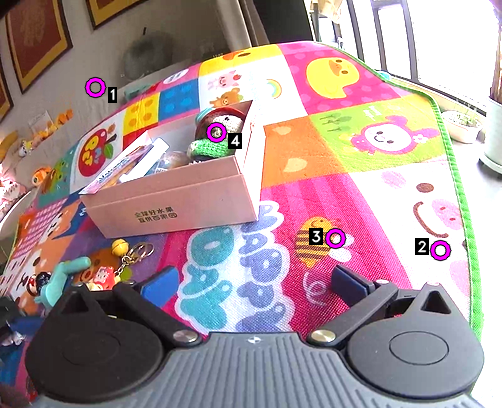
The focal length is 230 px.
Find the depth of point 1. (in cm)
Approximately 108.5 cm.

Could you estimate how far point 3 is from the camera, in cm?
Around 17.7 cm.

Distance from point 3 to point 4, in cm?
Best guess: 16.9 cm.

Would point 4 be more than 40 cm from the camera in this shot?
Nope.

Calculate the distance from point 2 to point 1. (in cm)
Just about 171.7 cm.

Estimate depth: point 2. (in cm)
The depth is 13.8 cm.

